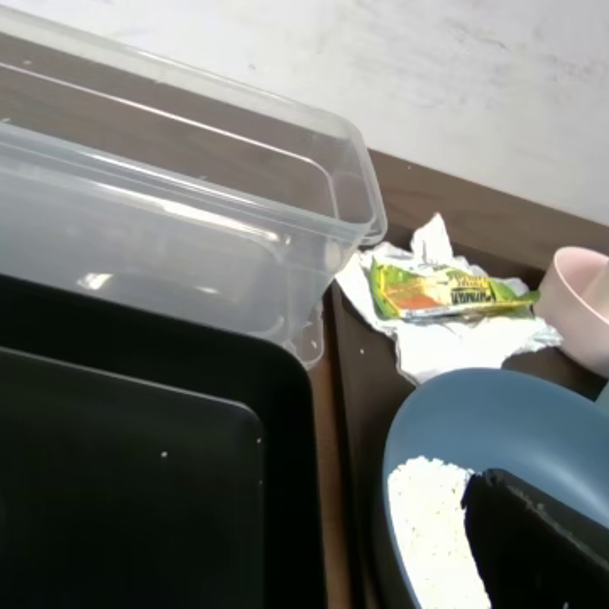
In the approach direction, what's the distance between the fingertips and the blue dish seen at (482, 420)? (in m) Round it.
0.17 metres.
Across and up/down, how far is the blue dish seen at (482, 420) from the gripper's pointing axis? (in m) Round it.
0.14 metres to the right and 0.12 metres down.
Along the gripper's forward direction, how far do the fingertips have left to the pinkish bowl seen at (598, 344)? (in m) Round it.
0.27 metres.
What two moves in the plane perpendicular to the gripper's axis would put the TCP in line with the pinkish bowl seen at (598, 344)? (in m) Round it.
0.26 metres to the right and 0.12 metres down.
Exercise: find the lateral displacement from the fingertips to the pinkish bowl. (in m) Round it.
0.26 metres to the right.
